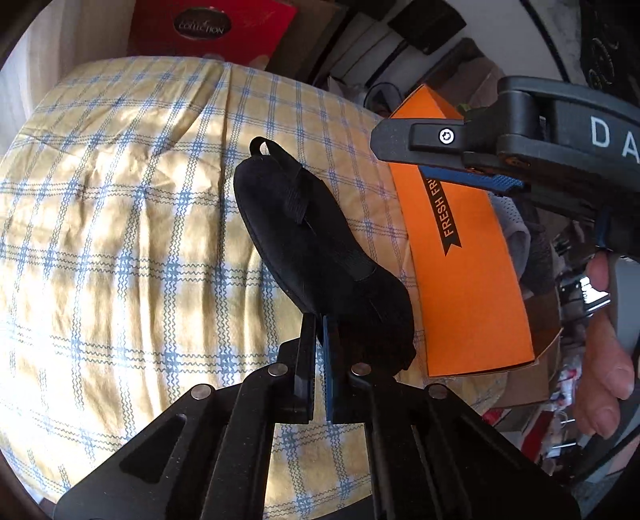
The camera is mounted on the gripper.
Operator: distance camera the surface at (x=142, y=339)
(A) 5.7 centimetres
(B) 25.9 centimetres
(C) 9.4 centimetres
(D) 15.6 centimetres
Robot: (C) 9.4 centimetres
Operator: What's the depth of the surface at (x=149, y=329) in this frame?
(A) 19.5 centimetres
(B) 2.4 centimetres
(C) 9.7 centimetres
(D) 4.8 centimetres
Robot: (C) 9.7 centimetres
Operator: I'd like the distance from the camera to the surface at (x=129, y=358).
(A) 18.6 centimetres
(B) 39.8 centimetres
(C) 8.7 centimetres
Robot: (C) 8.7 centimetres
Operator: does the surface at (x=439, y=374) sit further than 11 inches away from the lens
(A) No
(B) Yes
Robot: (A) No
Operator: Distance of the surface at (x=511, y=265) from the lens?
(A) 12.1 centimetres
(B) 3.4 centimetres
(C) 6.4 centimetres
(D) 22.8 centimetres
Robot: (A) 12.1 centimetres
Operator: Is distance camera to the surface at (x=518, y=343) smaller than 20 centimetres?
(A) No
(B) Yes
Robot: (B) Yes
